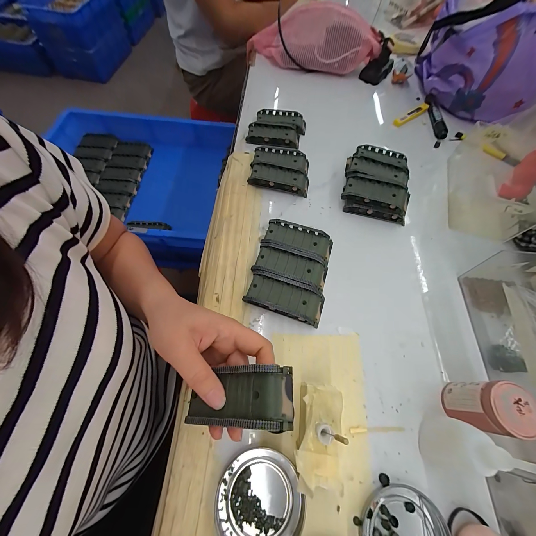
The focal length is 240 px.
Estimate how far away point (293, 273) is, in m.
0.309
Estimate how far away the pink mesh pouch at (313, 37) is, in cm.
54.8
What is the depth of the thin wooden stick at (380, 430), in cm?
24.7
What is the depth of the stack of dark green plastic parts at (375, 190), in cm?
39.4
